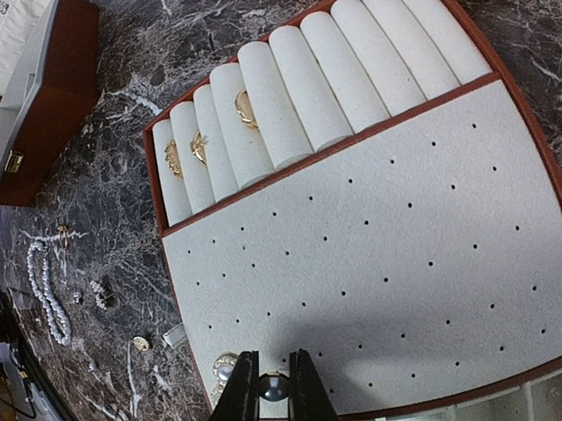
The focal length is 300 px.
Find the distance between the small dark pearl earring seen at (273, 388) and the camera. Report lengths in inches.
2.9
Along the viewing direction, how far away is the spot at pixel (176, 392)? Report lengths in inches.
6.2
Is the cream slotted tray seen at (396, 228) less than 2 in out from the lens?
no
